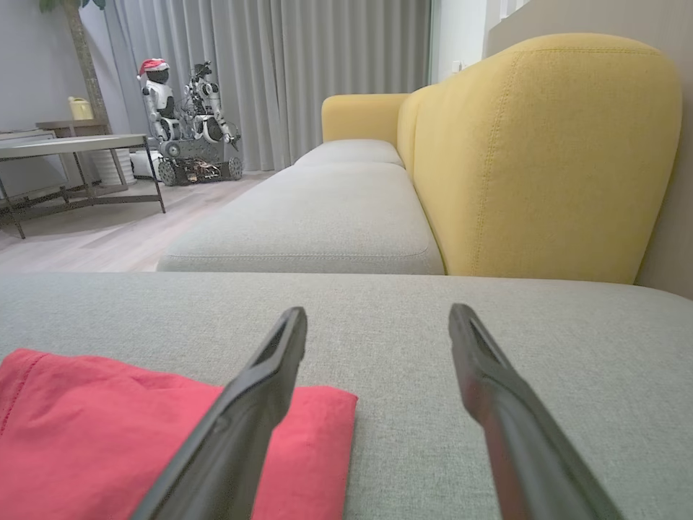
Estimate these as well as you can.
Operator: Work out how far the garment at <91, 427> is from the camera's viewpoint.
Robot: The garment at <91, 427> is at a depth of 18.6 cm.
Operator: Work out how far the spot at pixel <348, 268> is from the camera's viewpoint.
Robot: The spot at pixel <348, 268> is at a depth of 65.1 cm.
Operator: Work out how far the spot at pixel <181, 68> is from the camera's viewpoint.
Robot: The spot at pixel <181, 68> is at a depth of 360.7 cm.
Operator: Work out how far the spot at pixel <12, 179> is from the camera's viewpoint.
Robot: The spot at pixel <12, 179> is at a depth of 224.7 cm.
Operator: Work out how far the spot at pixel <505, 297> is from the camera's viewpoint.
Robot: The spot at pixel <505, 297> is at a depth of 39.6 cm.
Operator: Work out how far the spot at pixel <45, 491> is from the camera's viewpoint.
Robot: The spot at pixel <45, 491> is at a depth of 16.0 cm.
